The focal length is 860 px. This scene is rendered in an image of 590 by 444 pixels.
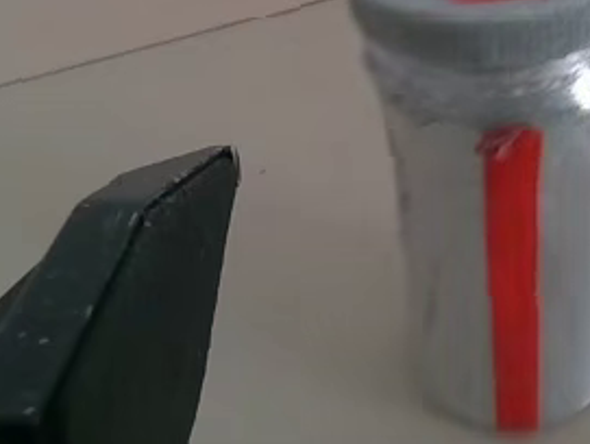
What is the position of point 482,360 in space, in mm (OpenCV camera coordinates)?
(41, 30, 186)

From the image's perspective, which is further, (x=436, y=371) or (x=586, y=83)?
(x=436, y=371)

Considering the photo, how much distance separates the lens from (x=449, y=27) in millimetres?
134

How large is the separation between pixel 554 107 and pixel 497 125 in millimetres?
10

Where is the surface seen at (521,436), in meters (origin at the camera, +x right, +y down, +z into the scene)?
(0.053, 0.050, 0.199)

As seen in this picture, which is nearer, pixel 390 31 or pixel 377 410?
pixel 390 31

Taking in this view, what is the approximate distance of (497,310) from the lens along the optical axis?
0.571ft

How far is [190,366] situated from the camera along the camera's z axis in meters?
0.090

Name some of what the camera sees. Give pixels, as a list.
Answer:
- small clear plastic cylindrical jar (495, 227)

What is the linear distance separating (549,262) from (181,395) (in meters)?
0.100

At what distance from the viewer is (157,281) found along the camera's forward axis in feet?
0.263

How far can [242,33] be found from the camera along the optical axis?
34.2 centimetres

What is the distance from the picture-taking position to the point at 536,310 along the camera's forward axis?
0.173m

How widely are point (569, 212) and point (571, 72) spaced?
3.2cm

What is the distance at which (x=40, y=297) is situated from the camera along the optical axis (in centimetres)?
7.2

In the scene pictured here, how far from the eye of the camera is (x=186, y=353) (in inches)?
3.46

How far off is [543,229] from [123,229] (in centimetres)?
10.2
